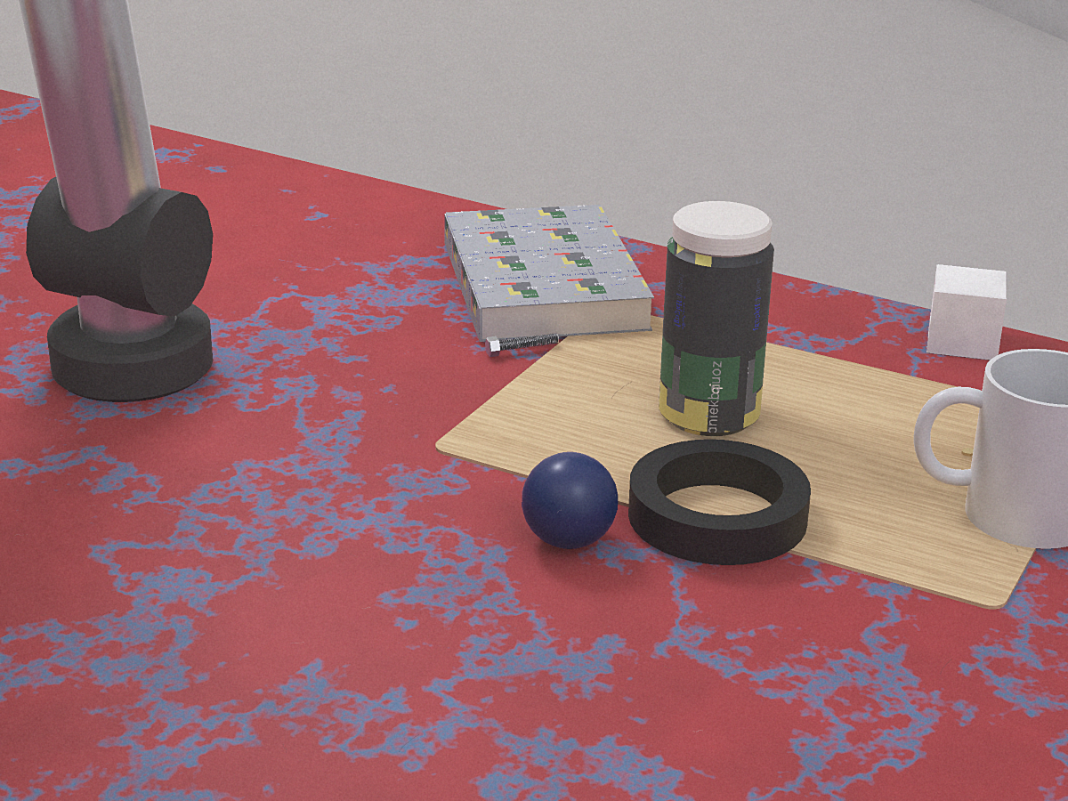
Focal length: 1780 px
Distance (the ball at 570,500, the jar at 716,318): 0.6 feet
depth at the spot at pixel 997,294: 4.1 feet
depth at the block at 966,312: 4.2 feet
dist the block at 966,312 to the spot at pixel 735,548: 1.1 feet
